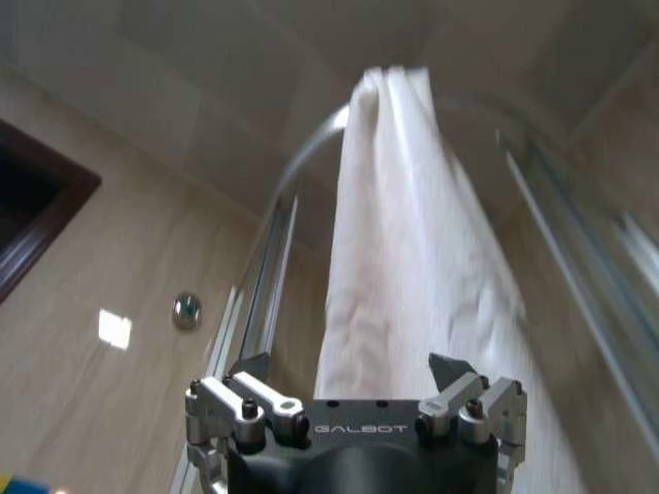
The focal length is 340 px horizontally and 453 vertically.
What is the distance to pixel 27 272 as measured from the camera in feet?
3.03

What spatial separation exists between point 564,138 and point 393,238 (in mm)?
1124

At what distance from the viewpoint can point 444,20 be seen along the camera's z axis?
3.373 ft

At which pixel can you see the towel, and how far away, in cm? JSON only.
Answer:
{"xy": [396, 256], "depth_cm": 36.4}

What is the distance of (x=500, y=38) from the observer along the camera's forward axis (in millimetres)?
1036

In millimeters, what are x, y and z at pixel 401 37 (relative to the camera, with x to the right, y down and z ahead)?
(218, -507, 1066)

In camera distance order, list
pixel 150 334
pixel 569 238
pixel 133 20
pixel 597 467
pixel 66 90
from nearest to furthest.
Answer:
pixel 569 238
pixel 597 467
pixel 150 334
pixel 133 20
pixel 66 90

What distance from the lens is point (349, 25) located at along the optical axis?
1066 millimetres

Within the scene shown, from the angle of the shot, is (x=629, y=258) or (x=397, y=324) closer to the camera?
(x=397, y=324)

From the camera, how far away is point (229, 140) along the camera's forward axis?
1.31m

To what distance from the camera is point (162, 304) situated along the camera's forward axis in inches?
42.54

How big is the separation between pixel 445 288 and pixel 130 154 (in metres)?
1.39

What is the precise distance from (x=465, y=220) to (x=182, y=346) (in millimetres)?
972

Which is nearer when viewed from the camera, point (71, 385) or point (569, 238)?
point (569, 238)

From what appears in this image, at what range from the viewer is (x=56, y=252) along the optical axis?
986 mm

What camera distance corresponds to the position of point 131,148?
1329 millimetres

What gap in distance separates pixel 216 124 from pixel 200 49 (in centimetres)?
20.2

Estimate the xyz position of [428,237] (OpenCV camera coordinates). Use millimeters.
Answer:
(98, -10, 340)
